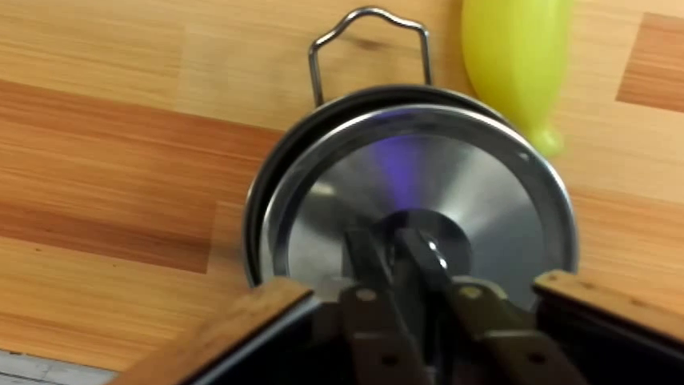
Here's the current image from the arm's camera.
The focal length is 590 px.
Question: Guess how far pixel (207,333) is from the lens.
[a] 0.063 metres
[b] 0.329 metres
[c] 0.109 metres
[d] 0.190 metres
Answer: [c]

Question: What's the depth to pixel (204,70)?
[a] 0.213 metres
[b] 0.045 metres
[c] 0.098 metres
Answer: [a]

Question: Please report the distance between the lens and pixel (635,125).
[a] 0.223 metres
[b] 1.209 metres
[c] 0.688 metres
[d] 0.392 metres
Answer: [a]

